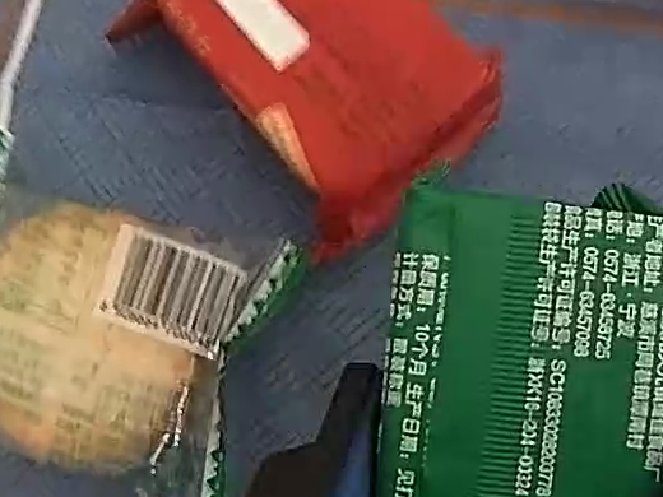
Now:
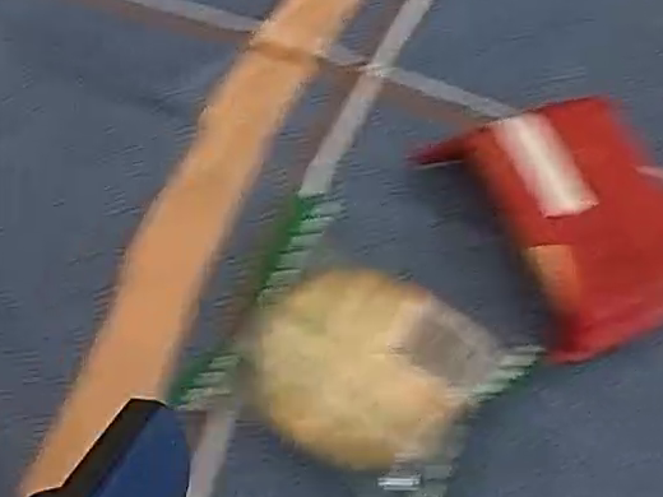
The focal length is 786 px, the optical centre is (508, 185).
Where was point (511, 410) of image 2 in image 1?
[289, 336]
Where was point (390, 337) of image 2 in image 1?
[109, 287]
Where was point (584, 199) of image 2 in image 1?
[312, 35]
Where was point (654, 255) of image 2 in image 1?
[422, 88]
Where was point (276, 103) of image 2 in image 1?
out of view
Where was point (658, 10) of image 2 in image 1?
out of view
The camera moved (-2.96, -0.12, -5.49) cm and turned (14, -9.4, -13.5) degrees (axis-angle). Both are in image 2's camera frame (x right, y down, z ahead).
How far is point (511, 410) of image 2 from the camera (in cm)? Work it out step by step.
In image 1: (289, 336)
Lens distortion: too large to triangulate
Depth by eye ≈ 20.0 cm
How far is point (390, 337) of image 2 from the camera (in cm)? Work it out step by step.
In image 1: (109, 287)
Lens distortion: too large to triangulate
Depth by eye ≈ 18.8 cm
